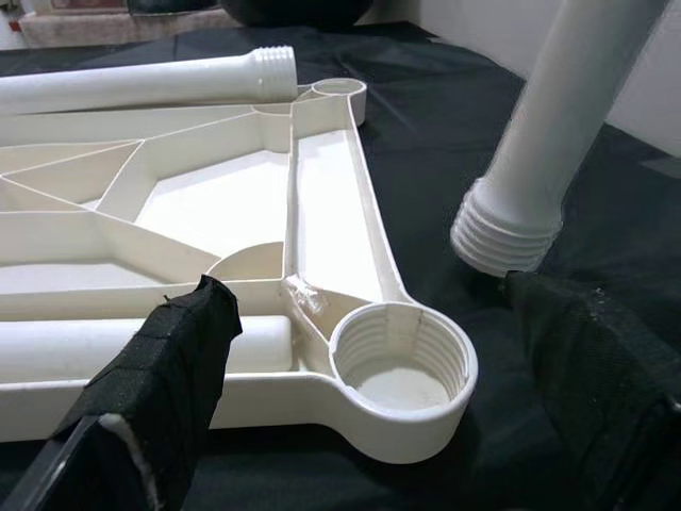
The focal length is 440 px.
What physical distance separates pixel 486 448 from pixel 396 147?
11.11 inches

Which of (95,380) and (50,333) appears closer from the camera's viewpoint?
(95,380)

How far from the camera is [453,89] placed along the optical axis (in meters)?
0.52

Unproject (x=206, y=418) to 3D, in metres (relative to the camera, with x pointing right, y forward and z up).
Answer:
(-0.027, 0.083, -0.031)

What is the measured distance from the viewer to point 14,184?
0.26m

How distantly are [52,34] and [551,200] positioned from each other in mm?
1151

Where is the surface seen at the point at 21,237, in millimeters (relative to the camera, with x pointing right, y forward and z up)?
(-178, 236, 9)

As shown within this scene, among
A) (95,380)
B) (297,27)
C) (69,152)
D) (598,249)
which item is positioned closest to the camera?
(95,380)

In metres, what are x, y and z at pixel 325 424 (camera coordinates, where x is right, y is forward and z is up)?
(-0.008, 0.163, -0.064)

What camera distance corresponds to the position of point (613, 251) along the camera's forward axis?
10.33 inches

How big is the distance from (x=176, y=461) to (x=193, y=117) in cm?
37.3

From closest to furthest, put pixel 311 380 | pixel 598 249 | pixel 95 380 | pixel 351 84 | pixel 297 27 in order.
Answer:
pixel 95 380 → pixel 311 380 → pixel 598 249 → pixel 351 84 → pixel 297 27

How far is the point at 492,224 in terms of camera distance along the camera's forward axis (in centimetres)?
21.0

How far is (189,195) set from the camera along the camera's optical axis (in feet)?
1.03

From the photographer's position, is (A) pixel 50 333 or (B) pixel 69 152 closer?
(A) pixel 50 333

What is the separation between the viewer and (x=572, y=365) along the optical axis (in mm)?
78

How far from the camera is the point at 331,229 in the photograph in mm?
281

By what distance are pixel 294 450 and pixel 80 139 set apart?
1.171 ft

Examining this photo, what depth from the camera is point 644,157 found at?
37.0 cm

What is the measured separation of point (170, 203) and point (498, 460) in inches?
10.05

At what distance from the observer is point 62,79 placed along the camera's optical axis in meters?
0.38

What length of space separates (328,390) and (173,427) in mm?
85

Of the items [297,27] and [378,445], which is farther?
[297,27]
